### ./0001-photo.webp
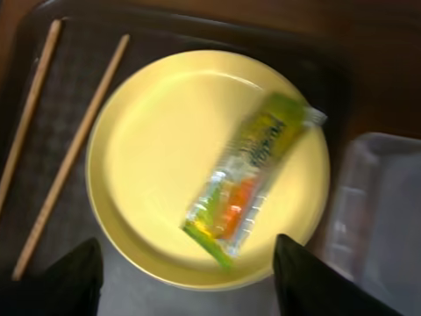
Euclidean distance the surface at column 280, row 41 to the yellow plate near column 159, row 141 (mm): 133
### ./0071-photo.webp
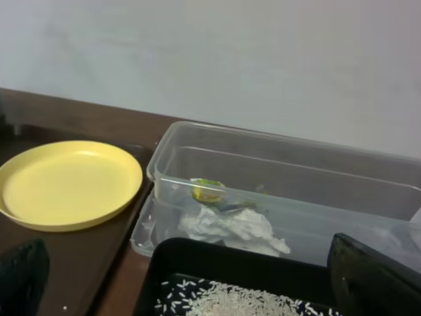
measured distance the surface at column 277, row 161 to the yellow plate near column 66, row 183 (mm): 277
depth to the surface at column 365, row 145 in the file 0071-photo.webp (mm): 598
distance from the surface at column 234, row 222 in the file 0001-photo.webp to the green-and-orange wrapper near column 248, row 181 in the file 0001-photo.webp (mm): 34
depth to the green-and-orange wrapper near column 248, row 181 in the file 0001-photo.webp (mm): 221
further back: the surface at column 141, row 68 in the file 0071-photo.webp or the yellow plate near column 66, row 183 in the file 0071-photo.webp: surface at column 141, row 68 in the file 0071-photo.webp
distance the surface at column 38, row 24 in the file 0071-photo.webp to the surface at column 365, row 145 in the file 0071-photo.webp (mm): 710
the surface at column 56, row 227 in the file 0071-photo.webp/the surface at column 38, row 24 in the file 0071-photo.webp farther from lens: surface at column 38, row 24 in the file 0071-photo.webp
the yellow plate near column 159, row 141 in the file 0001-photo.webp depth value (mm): 243
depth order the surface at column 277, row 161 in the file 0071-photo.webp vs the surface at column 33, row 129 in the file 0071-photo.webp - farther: surface at column 33, row 129 in the file 0071-photo.webp
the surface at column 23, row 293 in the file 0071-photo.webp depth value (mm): 80
